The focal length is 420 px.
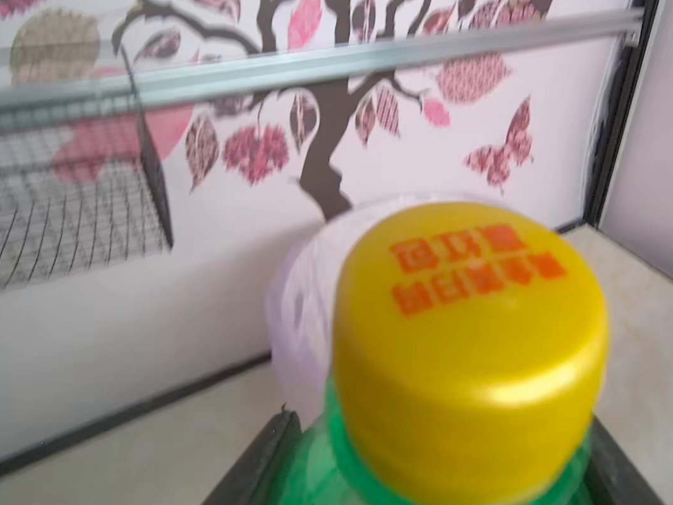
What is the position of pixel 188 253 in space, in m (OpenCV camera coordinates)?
(-0.186, -0.003, 0.619)

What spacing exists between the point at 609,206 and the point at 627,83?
269 millimetres

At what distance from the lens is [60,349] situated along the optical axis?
0.624 meters

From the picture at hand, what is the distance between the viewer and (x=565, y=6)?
0.618 metres

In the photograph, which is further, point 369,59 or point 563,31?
point 563,31

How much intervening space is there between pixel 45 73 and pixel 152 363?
0.383 m

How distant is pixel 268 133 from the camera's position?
0.570 m

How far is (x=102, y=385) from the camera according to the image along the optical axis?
0.677 meters

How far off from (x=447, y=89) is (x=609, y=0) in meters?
0.363

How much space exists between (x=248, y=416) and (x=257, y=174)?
1.014 feet

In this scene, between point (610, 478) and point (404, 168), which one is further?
point (404, 168)

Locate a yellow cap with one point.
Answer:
[466, 354]

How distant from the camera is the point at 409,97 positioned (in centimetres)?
61.4

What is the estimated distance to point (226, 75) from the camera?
48.4cm

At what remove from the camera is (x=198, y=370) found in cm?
72.6

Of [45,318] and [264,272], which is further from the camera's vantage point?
[264,272]

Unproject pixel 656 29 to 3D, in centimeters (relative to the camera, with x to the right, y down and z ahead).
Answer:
(60.1, -39.0, 65.6)

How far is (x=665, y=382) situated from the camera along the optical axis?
57.7cm
